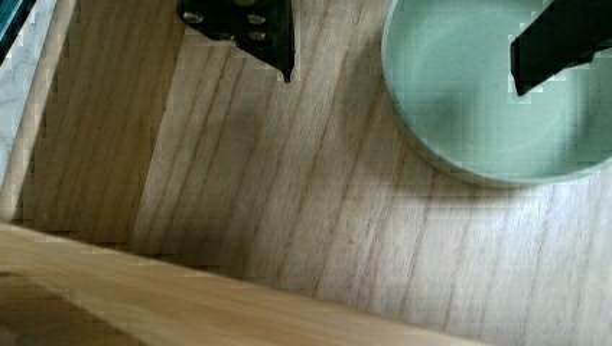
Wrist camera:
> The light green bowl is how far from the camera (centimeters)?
23
